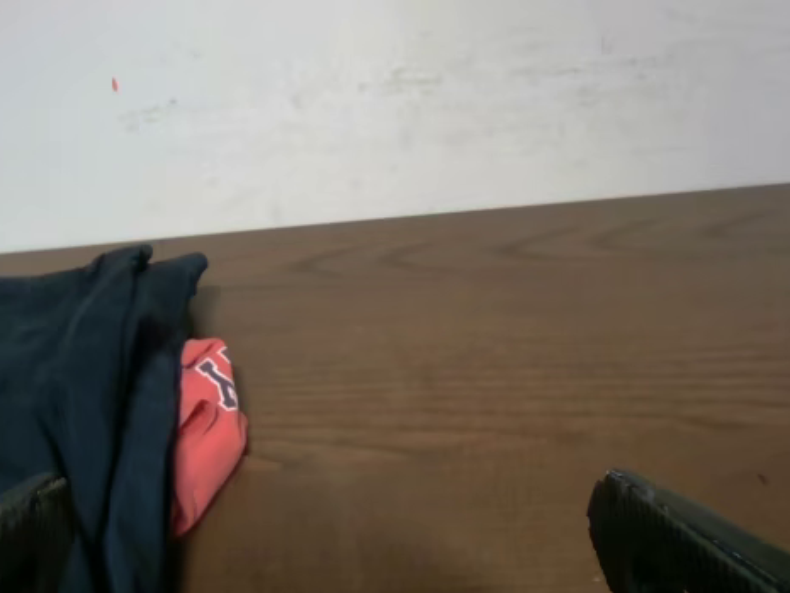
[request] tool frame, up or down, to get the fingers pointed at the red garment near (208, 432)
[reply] Down.
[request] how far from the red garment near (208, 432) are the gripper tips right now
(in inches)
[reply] 9.0 inches.
